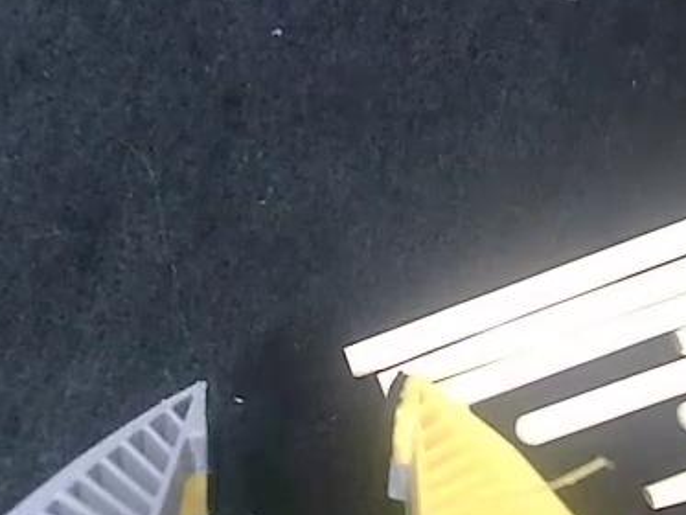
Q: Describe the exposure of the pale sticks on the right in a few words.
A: Overexposed, washed-out white
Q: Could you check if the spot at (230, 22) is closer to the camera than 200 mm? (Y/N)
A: Y
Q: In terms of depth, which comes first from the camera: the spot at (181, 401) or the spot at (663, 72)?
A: spot at (181, 401)
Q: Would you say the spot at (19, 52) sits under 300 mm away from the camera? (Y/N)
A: Y
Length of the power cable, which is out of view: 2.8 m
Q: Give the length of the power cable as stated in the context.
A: 2.8 m
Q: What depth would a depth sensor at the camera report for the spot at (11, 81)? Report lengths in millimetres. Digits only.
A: 136
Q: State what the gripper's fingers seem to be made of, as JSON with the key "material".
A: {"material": "plastic"}
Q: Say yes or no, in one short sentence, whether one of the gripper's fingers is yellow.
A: Yes, the finger on the right is yellow.
